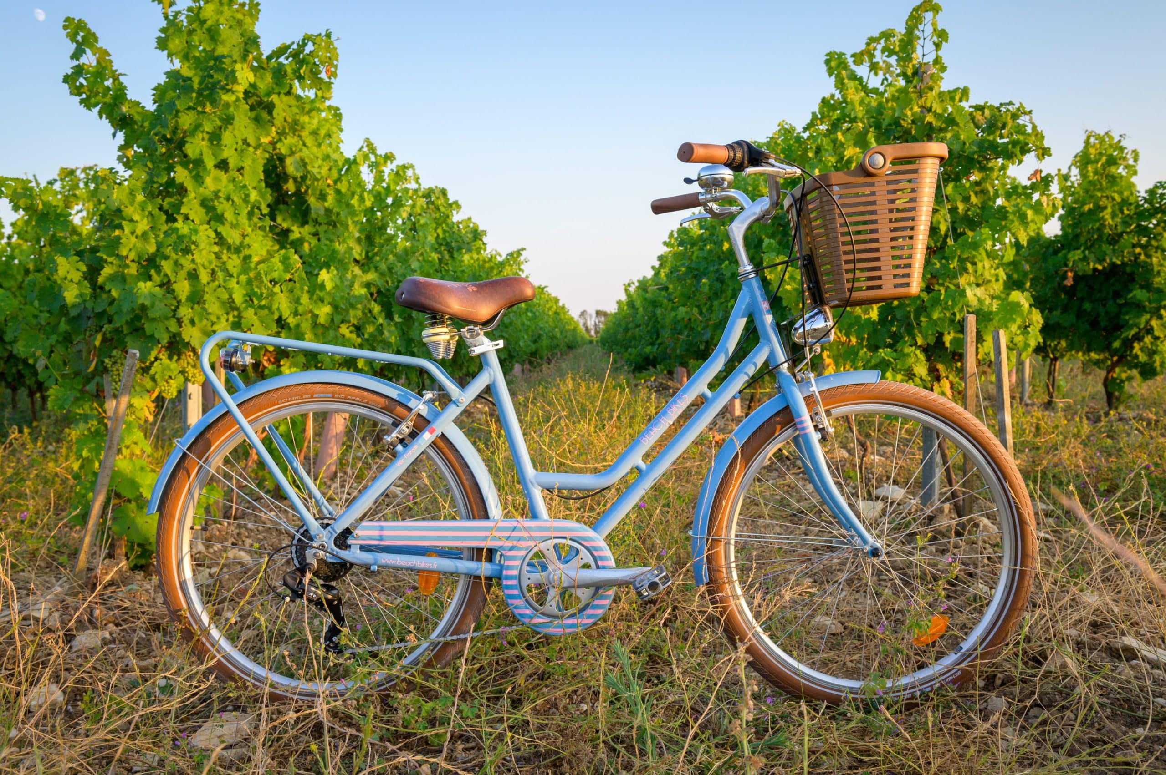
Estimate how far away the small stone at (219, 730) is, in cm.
190.1
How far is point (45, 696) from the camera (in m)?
2.00
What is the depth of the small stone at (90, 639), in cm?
244.1
